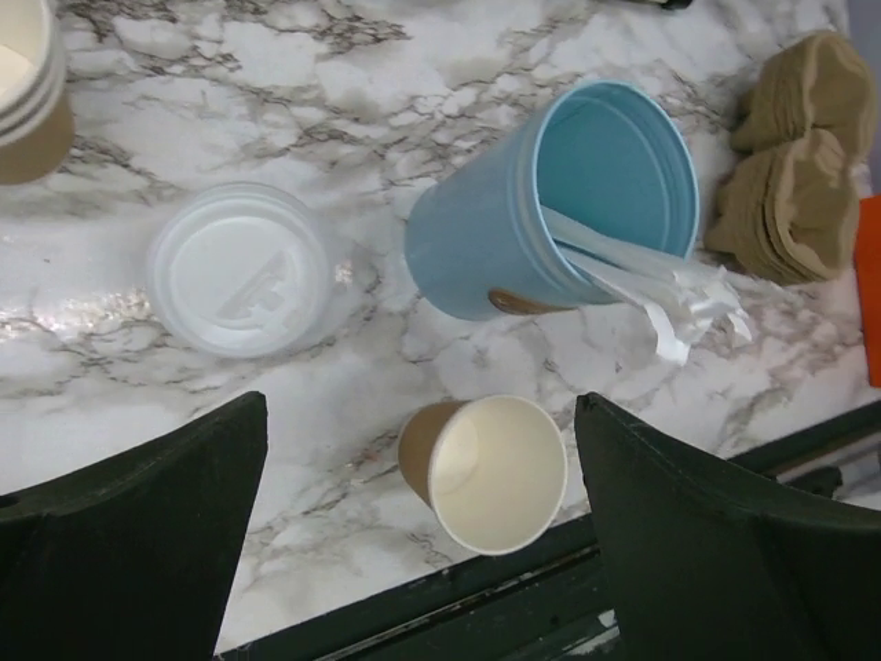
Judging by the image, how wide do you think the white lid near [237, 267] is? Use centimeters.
8.9 centimeters
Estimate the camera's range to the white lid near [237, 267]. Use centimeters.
28.6 centimeters
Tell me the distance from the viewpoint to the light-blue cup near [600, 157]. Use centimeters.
30.8 centimeters
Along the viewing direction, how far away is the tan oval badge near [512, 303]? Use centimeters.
30.9 centimeters
